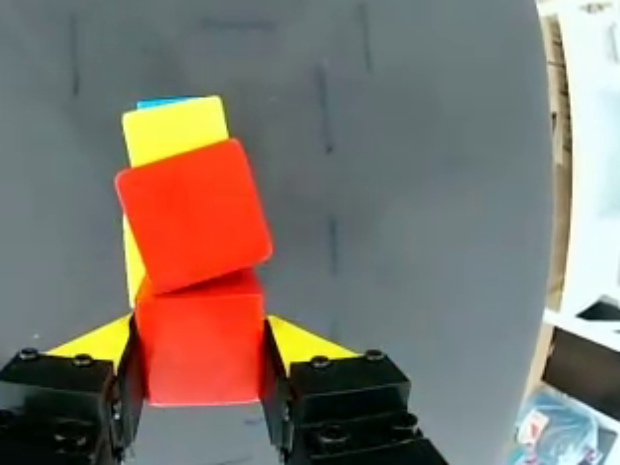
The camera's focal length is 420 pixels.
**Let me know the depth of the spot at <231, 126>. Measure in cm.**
20.3

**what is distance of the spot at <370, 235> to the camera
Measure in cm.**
24.3

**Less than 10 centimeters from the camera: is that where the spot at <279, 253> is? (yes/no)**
No.

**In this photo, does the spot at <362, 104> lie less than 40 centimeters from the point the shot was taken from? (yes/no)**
Yes.

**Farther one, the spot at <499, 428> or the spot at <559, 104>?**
spot at <559, 104>

